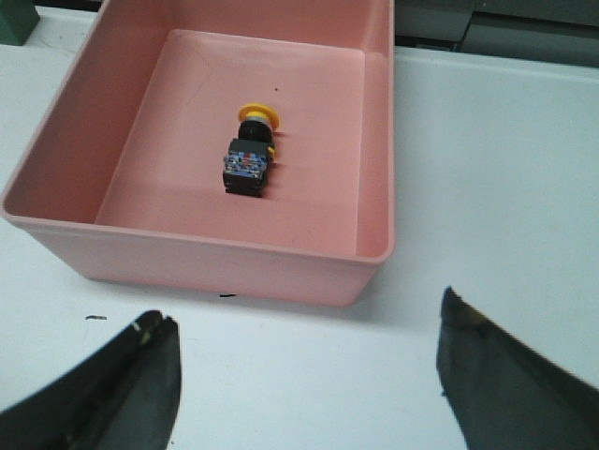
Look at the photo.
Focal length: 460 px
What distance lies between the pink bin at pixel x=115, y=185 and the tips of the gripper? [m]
0.336 m
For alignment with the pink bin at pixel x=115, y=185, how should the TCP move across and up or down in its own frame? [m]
left 0.164 m; down 0.048 m
